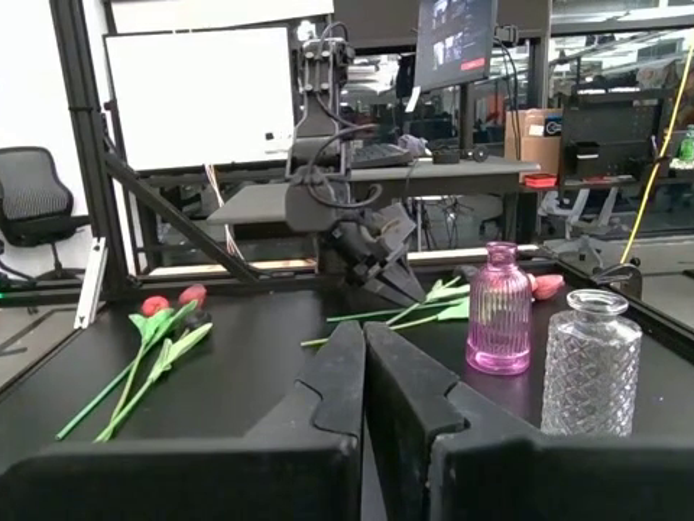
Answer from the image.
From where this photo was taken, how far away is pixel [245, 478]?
About 3.5 cm.
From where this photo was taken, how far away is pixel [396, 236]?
About 55.8 cm.
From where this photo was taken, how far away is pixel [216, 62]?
About 307.3 cm.
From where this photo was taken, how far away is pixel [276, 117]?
About 318.3 cm.
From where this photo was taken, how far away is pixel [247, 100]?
About 314.8 cm.
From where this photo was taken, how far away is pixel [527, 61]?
About 336.9 cm.
